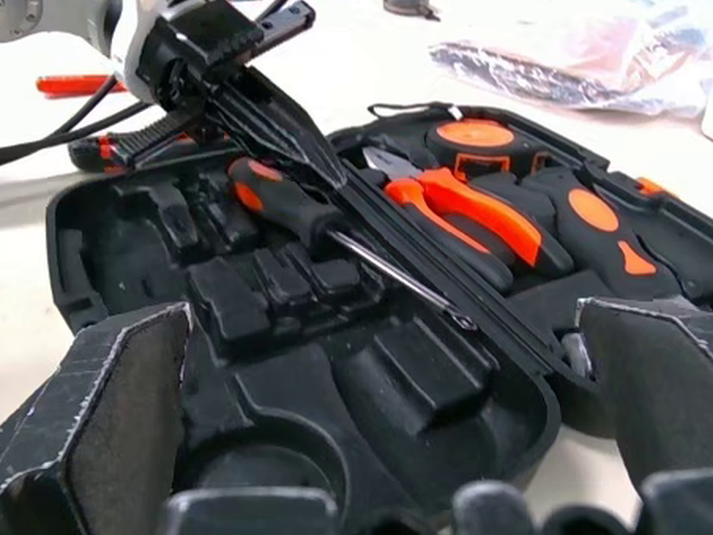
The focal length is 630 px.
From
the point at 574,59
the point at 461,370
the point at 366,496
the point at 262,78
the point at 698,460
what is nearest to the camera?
the point at 698,460

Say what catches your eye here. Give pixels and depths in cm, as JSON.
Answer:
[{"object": "screwdriver", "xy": [319, 228], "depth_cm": 29.3}]

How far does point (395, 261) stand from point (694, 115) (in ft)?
1.091

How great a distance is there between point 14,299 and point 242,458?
0.154m

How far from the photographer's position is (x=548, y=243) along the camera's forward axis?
0.966ft

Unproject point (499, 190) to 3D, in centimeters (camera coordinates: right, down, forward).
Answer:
(7.7, -4.2, 34.1)

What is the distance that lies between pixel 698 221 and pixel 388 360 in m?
0.179

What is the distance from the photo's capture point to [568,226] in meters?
0.312

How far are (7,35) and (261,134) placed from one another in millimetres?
141

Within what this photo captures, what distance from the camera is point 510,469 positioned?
0.196 m

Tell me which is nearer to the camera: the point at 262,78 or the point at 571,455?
the point at 571,455

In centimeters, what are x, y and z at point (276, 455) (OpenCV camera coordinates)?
(-2.6, 6.2, 20.2)

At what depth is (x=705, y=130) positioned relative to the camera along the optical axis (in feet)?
1.538

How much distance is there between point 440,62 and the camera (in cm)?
57.2

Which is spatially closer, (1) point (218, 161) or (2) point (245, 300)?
(2) point (245, 300)

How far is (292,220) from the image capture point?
0.989 feet

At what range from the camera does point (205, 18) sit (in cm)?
29.1

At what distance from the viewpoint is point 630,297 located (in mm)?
269
